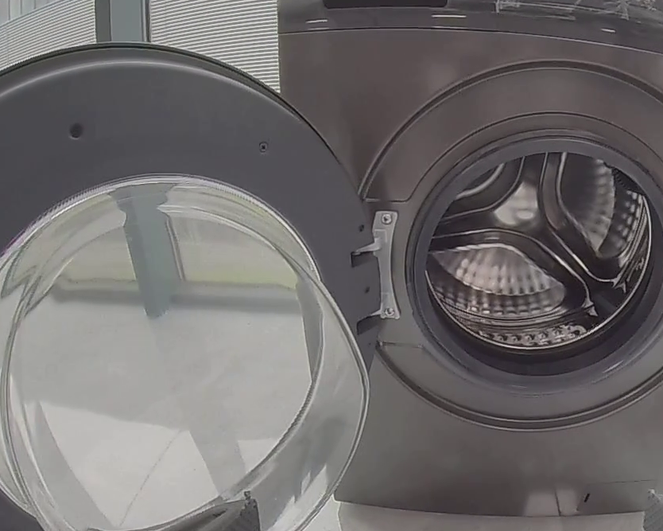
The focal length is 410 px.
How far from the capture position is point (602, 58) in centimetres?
30.9

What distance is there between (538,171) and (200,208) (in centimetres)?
56.2

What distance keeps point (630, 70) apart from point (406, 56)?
217 millimetres

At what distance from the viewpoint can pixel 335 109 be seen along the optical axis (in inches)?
16.20

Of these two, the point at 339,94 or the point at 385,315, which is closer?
the point at 339,94

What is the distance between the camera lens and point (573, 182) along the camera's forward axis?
62.8cm

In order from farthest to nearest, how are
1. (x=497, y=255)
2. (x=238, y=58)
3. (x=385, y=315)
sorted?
(x=238, y=58) → (x=497, y=255) → (x=385, y=315)

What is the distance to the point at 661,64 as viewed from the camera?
0.947ft

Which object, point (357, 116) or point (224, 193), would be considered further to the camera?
point (357, 116)

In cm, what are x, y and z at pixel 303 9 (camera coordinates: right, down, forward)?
(-3.8, -24.9, 37.9)

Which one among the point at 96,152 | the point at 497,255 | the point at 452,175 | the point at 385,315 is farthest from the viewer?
the point at 497,255

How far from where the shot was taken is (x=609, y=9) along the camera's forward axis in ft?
0.935

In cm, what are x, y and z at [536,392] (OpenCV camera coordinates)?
(26.0, 16.6, 47.2)

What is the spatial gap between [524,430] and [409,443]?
16.8 centimetres

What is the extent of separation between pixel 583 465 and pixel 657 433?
4.82 inches

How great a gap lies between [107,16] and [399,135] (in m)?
1.165

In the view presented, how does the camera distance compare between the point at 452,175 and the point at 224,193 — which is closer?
the point at 224,193

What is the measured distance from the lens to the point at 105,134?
241mm

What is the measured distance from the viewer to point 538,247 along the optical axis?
2.238 feet

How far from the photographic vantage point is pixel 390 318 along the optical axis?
0.494 meters

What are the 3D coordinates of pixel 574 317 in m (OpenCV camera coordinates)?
(0.465, 0.098, 0.699)

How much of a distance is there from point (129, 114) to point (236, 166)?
84 mm

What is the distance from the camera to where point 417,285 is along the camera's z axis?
1.528 feet
